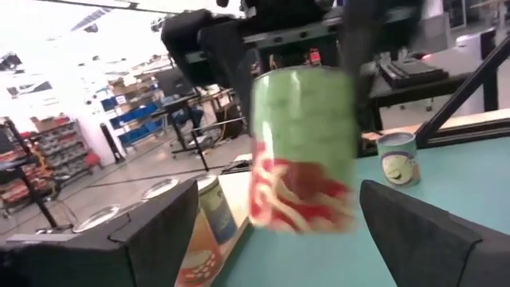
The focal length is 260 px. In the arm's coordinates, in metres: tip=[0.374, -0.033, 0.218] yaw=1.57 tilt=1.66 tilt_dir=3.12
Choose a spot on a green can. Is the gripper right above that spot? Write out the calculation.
Green can: pixel (395, 143)
Spot straight below the gripper: (292, 231)
Offset right in the image ≈ 0.205 m
Offset up in the image ≈ 0.335 m
Image right, in the arm's axes = (cos(yaw), sin(yaw)) = (cos(1.57), sin(1.57)) = (0.001, 1.000)
Image up, in the arm's axes = (-sin(yaw), cos(yaw)) = (-1.000, 0.001)
Move = offset right × image right + offset up × image up = 0.205 × (0.001, 1.000) + 0.335 × (-1.000, 0.001) = (-0.335, 0.205) m
New position = tip + move = (0.374, -0.033) + (-0.335, 0.205) = (0.039, 0.172) m
Distance to move = √((-0.335)² + 0.205²) = 0.393 m
Lined up (within 0.02 m)? 0.393 ≥ 0.02, so no
